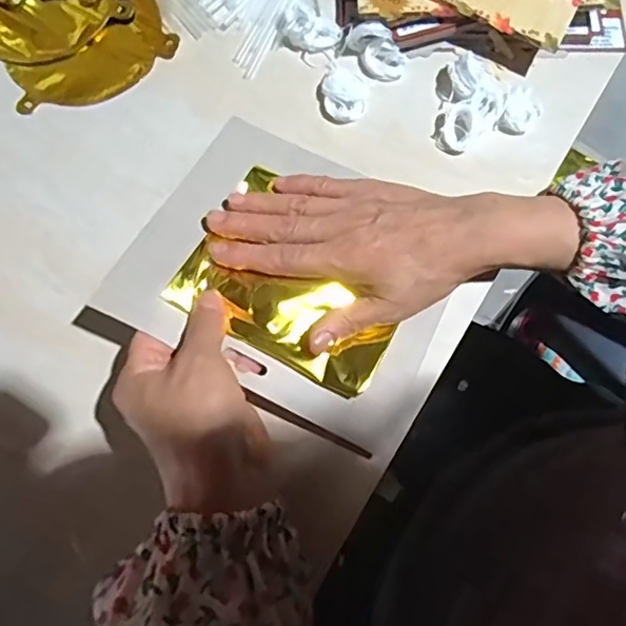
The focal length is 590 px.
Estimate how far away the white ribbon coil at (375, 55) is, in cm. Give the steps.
Edges: (352, 26), (401, 77)
Physical span ≈ 5.2 cm
Span in the image = √((401 - 352)² + (77 - 26)²) = 71 px
Distance = focal length × physical span / span in the image = 590 × 5.2 / 71 = 43.2 cm
